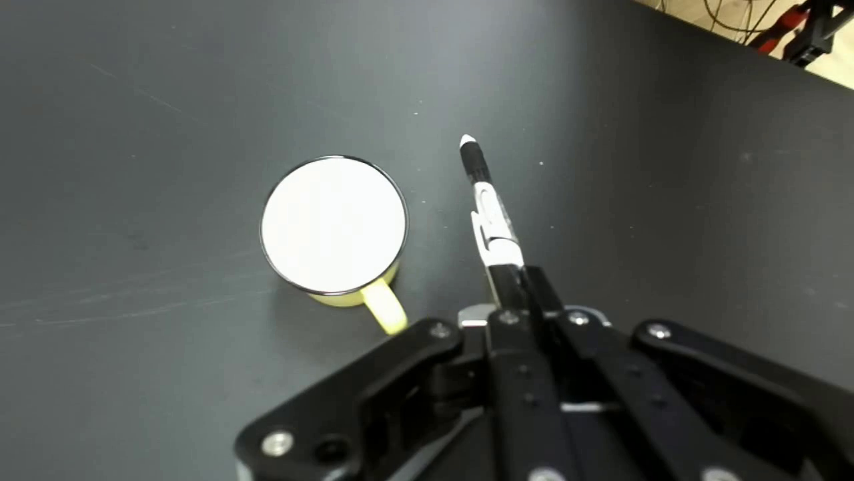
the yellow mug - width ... 9.4 centimeters
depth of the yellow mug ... 31.8 centimeters
